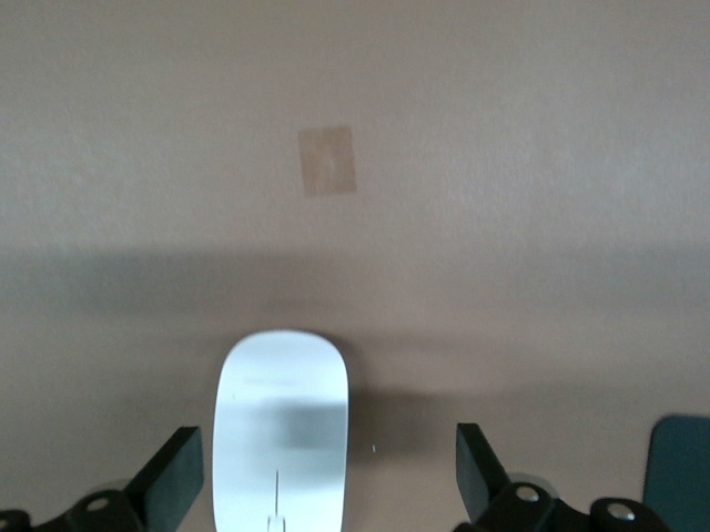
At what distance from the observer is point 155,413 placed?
202mm

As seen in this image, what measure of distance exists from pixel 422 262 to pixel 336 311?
0.045 metres

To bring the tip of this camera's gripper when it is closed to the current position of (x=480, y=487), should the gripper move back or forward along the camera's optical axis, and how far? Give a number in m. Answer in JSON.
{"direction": "back", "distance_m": 0.047}

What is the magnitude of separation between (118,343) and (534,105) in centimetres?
21.8

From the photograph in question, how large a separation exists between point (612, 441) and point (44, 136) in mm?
297

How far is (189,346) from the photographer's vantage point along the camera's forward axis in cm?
19.9

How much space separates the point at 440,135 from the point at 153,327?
0.157m

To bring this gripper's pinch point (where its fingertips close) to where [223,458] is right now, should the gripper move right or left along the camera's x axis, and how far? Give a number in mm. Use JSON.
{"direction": "left", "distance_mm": 48}

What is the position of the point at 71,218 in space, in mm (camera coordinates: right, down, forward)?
(-129, -23, 192)

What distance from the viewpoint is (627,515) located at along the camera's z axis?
0.092 metres

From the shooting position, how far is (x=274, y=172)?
0.191m

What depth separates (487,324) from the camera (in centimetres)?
19.9

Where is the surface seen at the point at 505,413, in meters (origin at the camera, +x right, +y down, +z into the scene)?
(0.070, 0.068, 0.203)

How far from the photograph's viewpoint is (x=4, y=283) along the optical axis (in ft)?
0.638

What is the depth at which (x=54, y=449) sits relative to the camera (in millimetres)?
202

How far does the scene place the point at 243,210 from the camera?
7.59 inches

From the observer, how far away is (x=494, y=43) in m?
0.187

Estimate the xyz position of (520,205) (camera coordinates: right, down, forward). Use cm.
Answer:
(7.3, -3.0, 19.4)

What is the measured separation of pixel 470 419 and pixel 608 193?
12.2 cm

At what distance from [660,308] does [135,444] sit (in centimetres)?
25.5

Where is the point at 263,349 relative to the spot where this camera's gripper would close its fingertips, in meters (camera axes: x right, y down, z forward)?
(-0.031, -0.028, 0.023)

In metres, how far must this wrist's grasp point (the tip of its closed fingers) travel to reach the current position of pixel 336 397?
0.023
